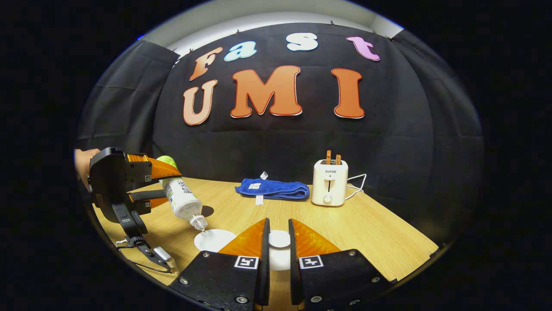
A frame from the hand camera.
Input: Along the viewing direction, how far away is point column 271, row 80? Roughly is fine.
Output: 556 millimeters
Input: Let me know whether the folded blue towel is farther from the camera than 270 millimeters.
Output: yes
